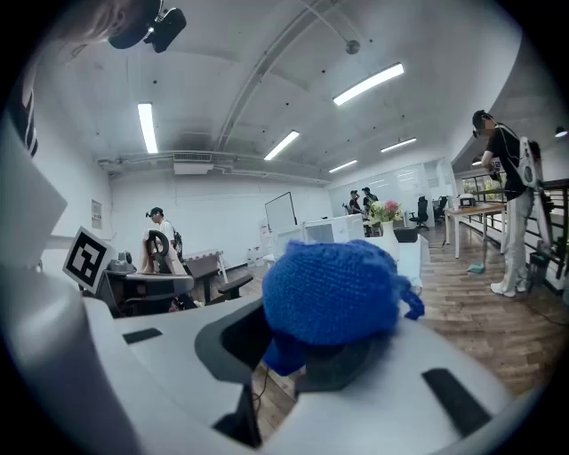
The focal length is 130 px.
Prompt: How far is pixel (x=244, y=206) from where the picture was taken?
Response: about 4.30 metres

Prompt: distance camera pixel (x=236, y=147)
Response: about 3.86 metres

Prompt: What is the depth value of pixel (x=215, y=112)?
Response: about 2.10 metres

